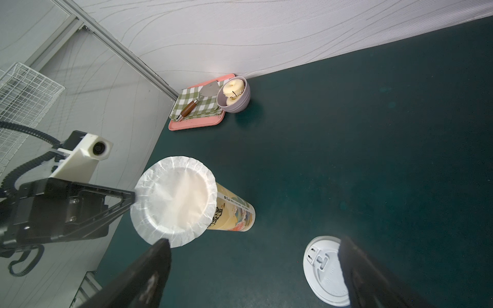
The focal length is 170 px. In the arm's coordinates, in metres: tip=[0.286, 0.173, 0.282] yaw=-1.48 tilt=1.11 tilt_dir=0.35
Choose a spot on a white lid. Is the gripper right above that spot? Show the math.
White lid: at (322, 270)
Where the gripper would land: (323, 267)
Gap right in the picture ≈ -0.003 m
Gap up in the picture ≈ -0.004 m
Picture right, in the arm's axes = (cos(yaw), sin(yaw)) = (cos(-1.48), sin(-1.48)) = (0.091, -0.996)
Picture up, in the arm's axes = (-sin(yaw), cos(yaw)) = (0.996, 0.091)
Move = gap right * picture right + gap up * picture up = -0.003 * (0.091, -0.996) + (-0.004) * (0.996, 0.091) = (-0.004, 0.003) m
New position = tip + move = (0.286, 0.173) + (-0.004, 0.003) = (0.282, 0.176) m
Distance to move = sqrt((-0.004)^2 + 0.003^2) = 0.005 m
Lined up (within 0.02 m)? 0.005 < 0.02, so yes
